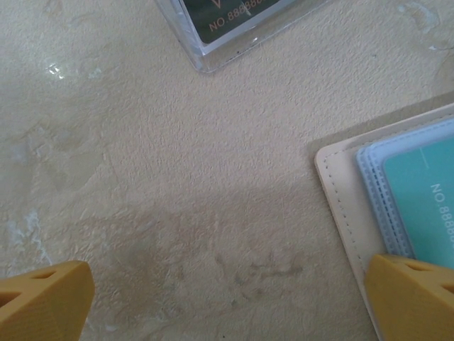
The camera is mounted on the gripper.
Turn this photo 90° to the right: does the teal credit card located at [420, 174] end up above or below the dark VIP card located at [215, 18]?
Below.
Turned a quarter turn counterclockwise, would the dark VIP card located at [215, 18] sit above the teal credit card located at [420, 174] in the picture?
No.
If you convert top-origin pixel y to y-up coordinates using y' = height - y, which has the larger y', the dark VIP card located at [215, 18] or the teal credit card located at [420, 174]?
The dark VIP card.
